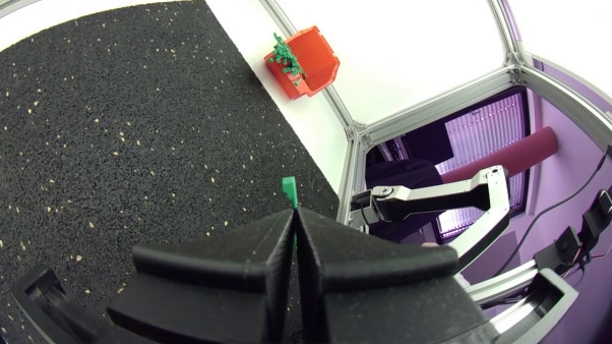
Camera distance of the red box at pixel <309, 60>?
1) 65 centimetres
2) 35 centimetres
1)
Quick sanity check: the point at <143, 229> more than 13 centimetres out from the camera?
1) Yes
2) No
1)
How far is the point at <472, 122> from me, looking through this camera?
1) 488 centimetres
2) 226 centimetres
2)
Say the depth of the point at <469, 52>.
1) 238 centimetres
2) 118 centimetres
3) 29 centimetres
4) 58 centimetres
4)
Would you say the point at <186, 221> lies more than 10 centimetres from where the camera is?
1) Yes
2) No
1)
What's the distance to the point at <480, 121> from the camera position?
1) 481 centimetres
2) 221 centimetres
2)
How far back from the lens is the point at <112, 135>?
1) 27 centimetres
2) 18 centimetres
2)
